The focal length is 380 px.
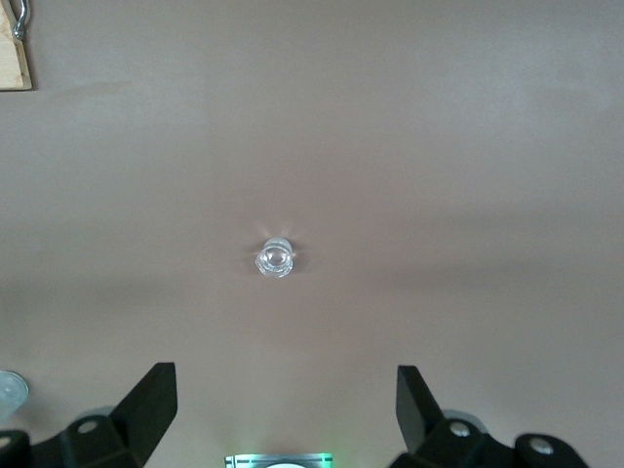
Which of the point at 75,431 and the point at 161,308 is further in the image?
the point at 161,308

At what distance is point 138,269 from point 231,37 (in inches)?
14.55

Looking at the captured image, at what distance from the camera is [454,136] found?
54.6 centimetres

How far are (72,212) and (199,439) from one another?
44.6 centimetres

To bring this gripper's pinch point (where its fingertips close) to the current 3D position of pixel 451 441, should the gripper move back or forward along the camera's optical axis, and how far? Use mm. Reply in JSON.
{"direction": "back", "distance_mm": 64}

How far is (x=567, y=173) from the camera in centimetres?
56.3

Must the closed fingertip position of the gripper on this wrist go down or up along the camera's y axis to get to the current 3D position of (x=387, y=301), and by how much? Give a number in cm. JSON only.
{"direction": "down", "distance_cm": 4.7}

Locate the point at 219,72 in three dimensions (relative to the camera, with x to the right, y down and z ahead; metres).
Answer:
(-0.131, -0.225, 0.518)

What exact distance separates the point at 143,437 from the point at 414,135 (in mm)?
513

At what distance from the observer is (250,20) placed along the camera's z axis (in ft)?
1.65

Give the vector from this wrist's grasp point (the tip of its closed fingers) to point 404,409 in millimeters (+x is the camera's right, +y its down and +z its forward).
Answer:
(45, 6, -22)

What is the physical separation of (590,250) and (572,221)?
2.33 inches

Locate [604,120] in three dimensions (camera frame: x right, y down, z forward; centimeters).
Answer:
(42.3, -16.8, 54.4)

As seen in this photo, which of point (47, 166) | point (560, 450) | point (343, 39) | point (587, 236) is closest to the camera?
point (560, 450)

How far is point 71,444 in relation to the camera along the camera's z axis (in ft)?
0.32

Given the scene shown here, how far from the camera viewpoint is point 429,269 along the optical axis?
1.963 feet

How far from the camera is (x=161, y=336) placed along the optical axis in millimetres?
620

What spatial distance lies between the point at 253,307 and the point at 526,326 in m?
0.46

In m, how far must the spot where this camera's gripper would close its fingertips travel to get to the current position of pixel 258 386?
0.53

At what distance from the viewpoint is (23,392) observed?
63.3 cm

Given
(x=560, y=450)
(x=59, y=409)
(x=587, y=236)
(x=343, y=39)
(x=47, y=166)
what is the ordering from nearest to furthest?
1. (x=560, y=450)
2. (x=343, y=39)
3. (x=47, y=166)
4. (x=587, y=236)
5. (x=59, y=409)

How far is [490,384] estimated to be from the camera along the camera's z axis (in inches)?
25.84

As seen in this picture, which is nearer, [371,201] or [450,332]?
[371,201]

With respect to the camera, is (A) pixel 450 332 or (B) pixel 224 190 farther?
(A) pixel 450 332

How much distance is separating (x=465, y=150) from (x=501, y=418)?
1.597 ft

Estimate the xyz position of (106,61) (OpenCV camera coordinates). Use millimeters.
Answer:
(-284, -238, 511)

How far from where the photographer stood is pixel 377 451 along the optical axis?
69.0cm
